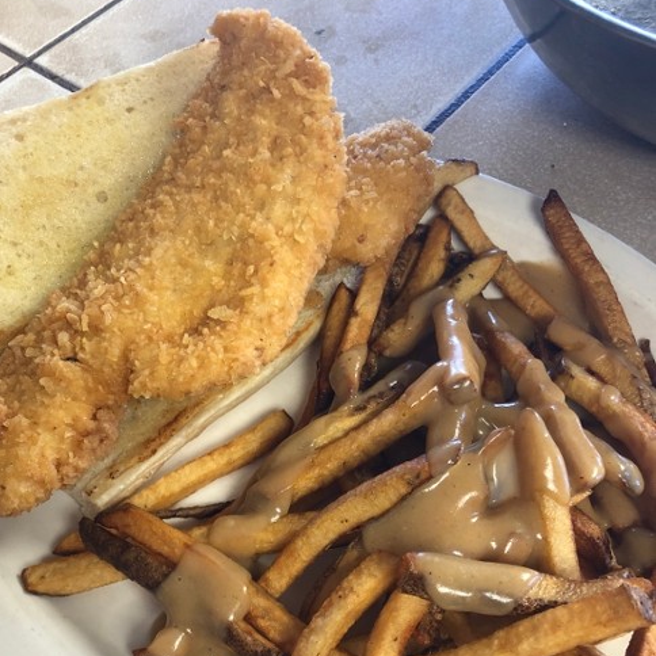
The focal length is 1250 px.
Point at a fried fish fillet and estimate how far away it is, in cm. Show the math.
Position in the image: (384, 190)
Edge pixels: (359, 263), (407, 121)
Apparent size = sqrt((407 - 359)^2 + (263 - 121)^2) = 150 px
True size ≈ 4.9 cm
Depth = focal length * true size / apparent size = 1250 * 4.9 / 150 = 40.8 cm
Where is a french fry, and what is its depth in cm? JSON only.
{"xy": [164, 552], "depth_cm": 35.1}
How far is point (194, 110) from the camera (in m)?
0.407
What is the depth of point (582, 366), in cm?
37.8
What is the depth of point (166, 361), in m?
0.363
